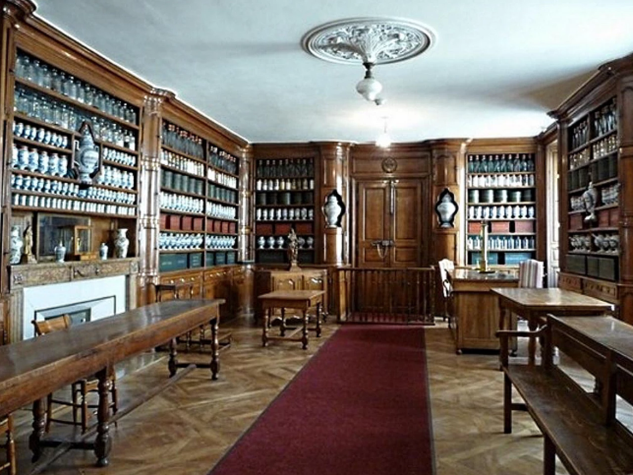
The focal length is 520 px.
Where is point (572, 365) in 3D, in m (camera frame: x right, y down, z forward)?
(2.56, 1.28, 5.19)

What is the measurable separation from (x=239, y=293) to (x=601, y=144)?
18.4ft

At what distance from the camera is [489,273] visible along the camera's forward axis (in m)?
6.30

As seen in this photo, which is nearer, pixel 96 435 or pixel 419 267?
pixel 96 435

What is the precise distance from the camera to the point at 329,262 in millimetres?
8586

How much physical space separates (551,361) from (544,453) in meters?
0.91

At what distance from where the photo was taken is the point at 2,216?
368cm

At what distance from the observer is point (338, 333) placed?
6.98 meters

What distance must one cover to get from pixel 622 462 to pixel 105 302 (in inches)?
176

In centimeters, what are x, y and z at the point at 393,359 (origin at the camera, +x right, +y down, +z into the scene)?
(80, 127, 543)

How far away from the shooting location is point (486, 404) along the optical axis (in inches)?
155

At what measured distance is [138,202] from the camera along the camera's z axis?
220 inches

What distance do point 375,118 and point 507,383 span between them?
14.8ft

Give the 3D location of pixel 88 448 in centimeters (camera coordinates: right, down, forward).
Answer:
(-127, 118, 290)

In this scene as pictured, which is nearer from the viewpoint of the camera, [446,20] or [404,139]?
[446,20]

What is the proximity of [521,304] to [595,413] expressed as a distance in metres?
1.49

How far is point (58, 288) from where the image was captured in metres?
4.36

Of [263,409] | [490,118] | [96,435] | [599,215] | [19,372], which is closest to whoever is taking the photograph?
[19,372]

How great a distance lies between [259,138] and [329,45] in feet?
13.8

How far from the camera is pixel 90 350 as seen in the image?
2564 millimetres

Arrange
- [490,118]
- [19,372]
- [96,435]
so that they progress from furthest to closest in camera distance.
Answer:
1. [490,118]
2. [96,435]
3. [19,372]

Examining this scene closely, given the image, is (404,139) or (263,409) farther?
(404,139)

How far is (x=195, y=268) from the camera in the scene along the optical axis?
7.03 m
